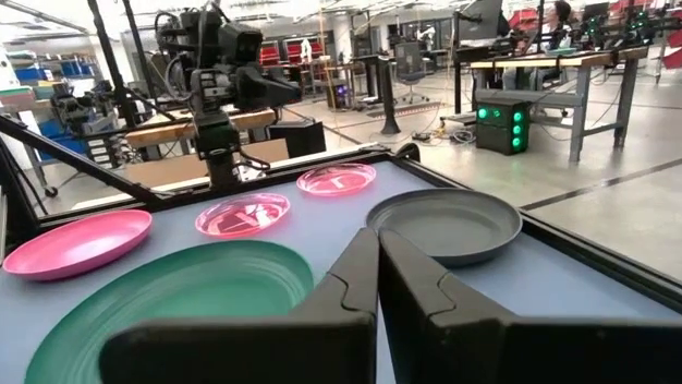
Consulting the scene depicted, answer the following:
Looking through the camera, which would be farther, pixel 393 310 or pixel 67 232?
pixel 67 232

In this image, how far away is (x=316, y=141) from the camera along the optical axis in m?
2.511

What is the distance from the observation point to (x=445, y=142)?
379.9cm

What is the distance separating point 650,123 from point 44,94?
19.311 feet

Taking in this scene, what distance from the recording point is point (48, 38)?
3.653m

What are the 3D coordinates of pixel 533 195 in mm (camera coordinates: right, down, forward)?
(1310, 26, 2390)

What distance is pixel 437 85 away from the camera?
499.7 cm

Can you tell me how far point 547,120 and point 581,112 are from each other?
0.709 m

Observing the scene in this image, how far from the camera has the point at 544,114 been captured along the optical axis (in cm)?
358.8

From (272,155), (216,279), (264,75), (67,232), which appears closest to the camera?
(216,279)

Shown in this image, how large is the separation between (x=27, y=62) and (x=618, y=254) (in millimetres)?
4797

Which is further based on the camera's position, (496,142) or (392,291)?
(496,142)

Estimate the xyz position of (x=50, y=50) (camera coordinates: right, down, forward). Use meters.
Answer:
(-3.087, -1.500, 3.681)

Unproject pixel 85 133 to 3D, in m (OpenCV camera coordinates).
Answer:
(-1.423, -0.325, 1.932)

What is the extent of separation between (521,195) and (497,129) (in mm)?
1137

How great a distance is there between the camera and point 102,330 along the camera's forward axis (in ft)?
1.150

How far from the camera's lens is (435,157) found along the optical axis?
3.394 metres

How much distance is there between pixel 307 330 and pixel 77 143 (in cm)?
245.4

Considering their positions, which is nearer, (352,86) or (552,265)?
(552,265)

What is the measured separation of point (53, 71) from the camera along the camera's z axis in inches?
140.71

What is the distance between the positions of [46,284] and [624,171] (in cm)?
322.9

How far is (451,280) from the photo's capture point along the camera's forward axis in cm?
7.1

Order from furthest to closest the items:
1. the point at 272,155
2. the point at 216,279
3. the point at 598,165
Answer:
the point at 598,165 > the point at 272,155 > the point at 216,279
